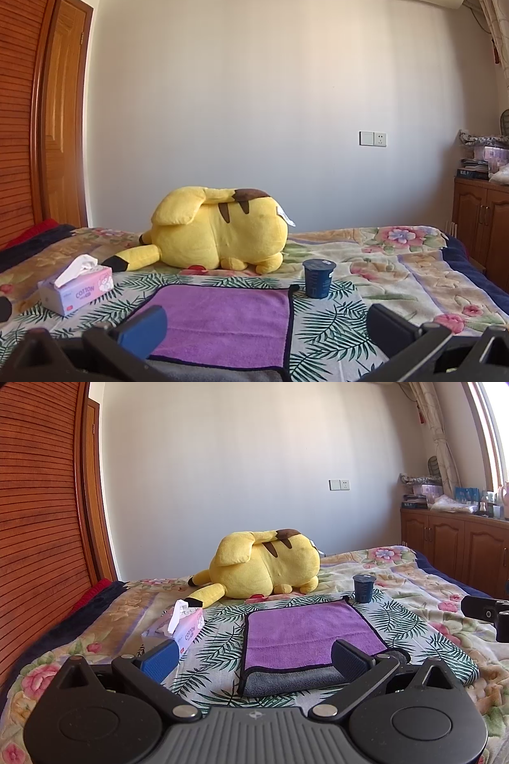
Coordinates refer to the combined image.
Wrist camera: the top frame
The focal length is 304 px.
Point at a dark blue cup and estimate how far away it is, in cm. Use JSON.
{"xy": [318, 277], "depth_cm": 58.0}
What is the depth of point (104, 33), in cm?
157.7
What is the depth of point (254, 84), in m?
1.636
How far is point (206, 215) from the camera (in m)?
0.798
